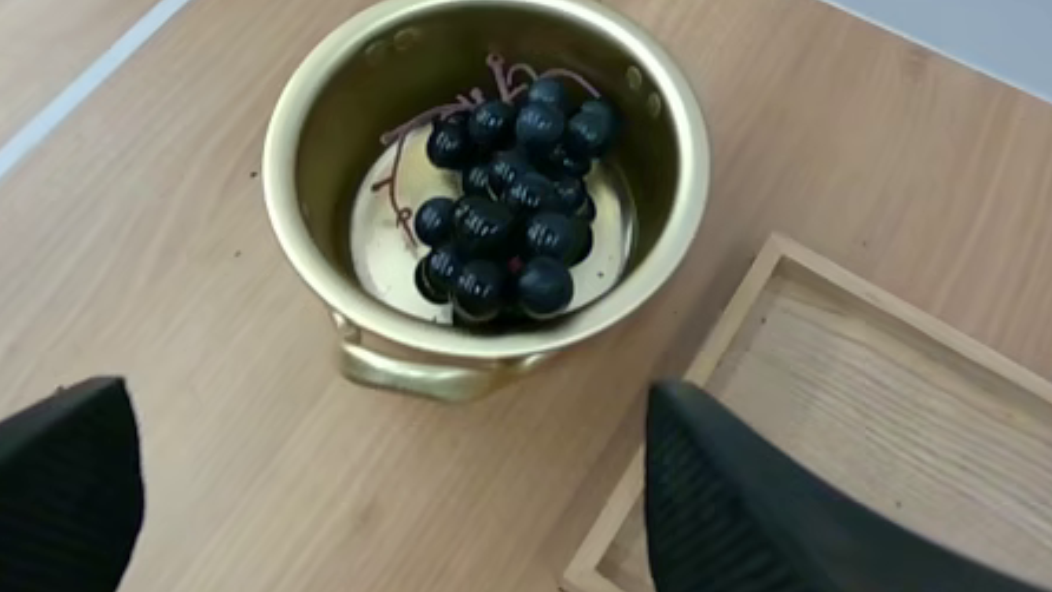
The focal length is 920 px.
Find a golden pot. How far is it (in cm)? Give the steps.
Location: (411, 50)
Edge pixels: (303, 278), (662, 50)
Span in the image = √((662 − 303)² + (278 − 50)²) = 425 px
Real span ≈ 16.4 cm
Distance = focal length × real span ÷ span in the image = 920 × 16.4 ÷ 425 = 35.5 cm
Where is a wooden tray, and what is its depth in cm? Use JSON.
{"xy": [909, 416], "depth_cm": 34.7}
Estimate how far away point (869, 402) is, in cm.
35.1
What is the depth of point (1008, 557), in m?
0.320
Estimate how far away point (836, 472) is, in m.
0.337
